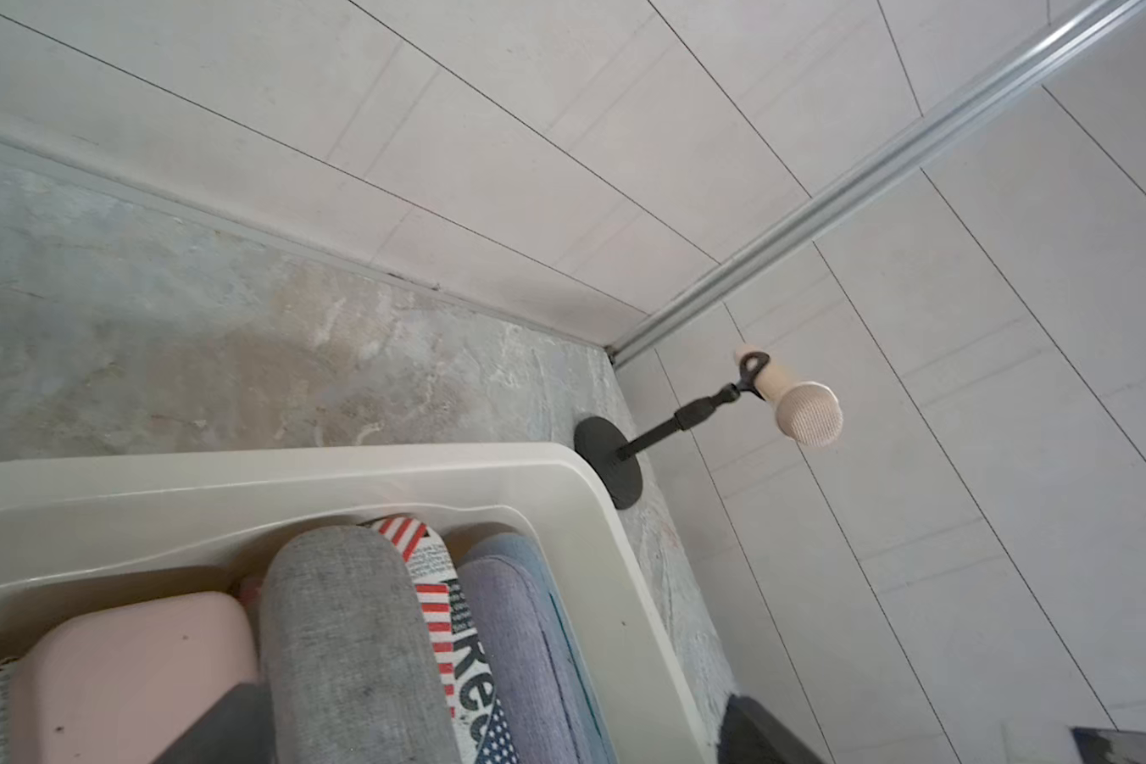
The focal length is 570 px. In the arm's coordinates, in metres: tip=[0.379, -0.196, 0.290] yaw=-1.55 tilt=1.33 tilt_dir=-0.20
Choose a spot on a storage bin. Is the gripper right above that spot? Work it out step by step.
Storage bin: pixel (8, 548)
Going straight down, the gripper lands: below the image
Error right in the image ≈ -0.076 m
Error up in the image ≈ 0.047 m
Image right, in the arm's axes = (cos(yaw), sin(yaw)) = (cos(-1.55), sin(-1.55)) = (0.021, -1.000)
Image up, in the arm's axes = (-sin(yaw), cos(yaw)) = (1.000, 0.021)
Move = error right × image right + error up × image up = -0.076 × (0.021, -1.000) + 0.047 × (1.000, 0.021) = (0.045, 0.077) m
Goal = tip + move = (0.379, -0.196) + (0.045, 0.077) = (0.424, -0.119) m
Distance to move = √(0.045² + 0.077²) = 0.089 m
Lined up (within 0.02 m)? 0.089 ≥ 0.02, so no
